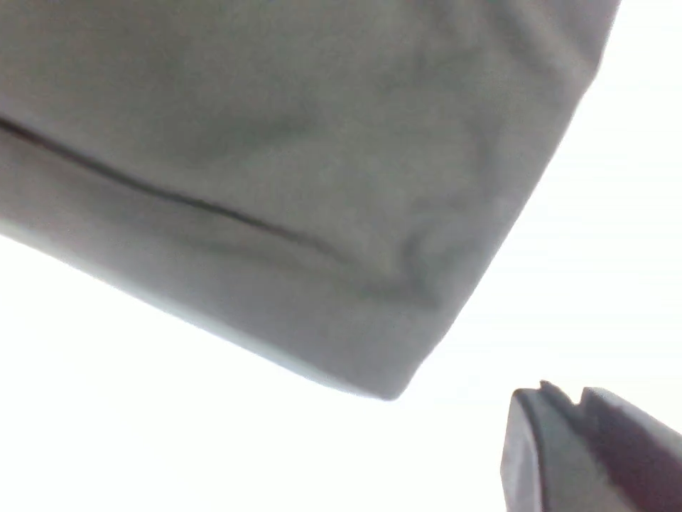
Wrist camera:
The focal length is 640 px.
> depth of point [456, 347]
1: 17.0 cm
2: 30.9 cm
2
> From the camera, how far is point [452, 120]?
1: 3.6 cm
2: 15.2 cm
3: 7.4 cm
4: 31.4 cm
4
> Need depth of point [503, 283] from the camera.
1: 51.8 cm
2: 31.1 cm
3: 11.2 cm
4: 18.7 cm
2
